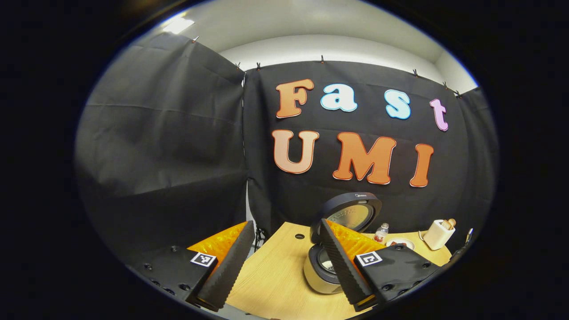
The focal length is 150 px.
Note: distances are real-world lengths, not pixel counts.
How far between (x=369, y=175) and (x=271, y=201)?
0.767 metres

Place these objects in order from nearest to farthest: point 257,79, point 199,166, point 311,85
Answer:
point 199,166, point 311,85, point 257,79

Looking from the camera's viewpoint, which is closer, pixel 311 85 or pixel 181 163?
pixel 181 163

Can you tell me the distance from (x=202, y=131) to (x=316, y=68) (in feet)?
2.967

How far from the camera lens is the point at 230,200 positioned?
2.950ft

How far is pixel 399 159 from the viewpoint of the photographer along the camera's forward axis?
0.645 metres

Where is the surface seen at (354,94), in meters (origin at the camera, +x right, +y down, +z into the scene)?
(0.437, -0.488, 0.728)

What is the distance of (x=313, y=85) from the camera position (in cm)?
82.0

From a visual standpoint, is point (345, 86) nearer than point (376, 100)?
No

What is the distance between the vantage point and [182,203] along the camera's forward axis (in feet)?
1.758

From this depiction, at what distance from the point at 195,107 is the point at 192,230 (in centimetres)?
75.2

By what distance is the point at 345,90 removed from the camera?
746mm

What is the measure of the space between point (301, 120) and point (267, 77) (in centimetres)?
52.1

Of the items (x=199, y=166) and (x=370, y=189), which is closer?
(x=199, y=166)

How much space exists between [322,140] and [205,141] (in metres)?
0.678

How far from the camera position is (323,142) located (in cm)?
82.3

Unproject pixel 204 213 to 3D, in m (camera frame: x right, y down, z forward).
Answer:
(-0.456, 0.325, 0.665)

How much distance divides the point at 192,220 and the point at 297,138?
83.1cm

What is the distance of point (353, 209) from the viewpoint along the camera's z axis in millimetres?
374

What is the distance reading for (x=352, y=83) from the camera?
2.364 feet

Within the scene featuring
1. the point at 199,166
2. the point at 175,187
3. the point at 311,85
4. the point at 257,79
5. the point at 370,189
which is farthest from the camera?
the point at 257,79

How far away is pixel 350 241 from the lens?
0.093 metres

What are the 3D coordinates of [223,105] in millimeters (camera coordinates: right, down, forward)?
(-405, -431, 811)
